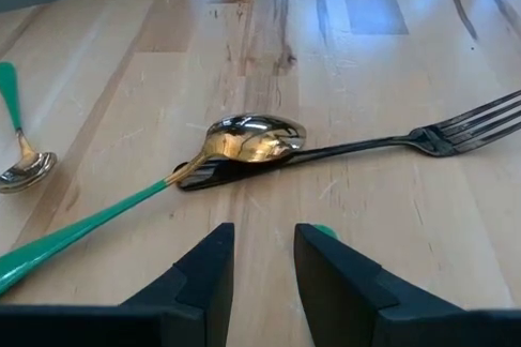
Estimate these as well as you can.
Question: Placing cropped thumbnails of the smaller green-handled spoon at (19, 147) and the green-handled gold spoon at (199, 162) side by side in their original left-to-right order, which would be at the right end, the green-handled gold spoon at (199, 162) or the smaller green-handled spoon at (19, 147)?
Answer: the green-handled gold spoon

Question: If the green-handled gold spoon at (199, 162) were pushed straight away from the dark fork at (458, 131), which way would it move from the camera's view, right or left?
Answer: left

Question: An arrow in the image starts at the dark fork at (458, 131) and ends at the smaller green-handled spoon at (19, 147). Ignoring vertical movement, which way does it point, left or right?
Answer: left

